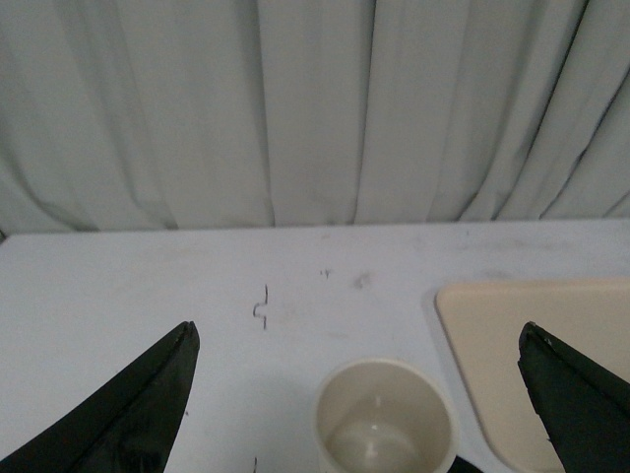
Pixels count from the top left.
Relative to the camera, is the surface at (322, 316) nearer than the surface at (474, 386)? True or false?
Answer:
false
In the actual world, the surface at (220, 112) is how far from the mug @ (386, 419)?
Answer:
around 373 millimetres
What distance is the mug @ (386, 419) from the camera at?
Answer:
around 328 millimetres
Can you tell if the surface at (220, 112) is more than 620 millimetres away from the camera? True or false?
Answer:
false
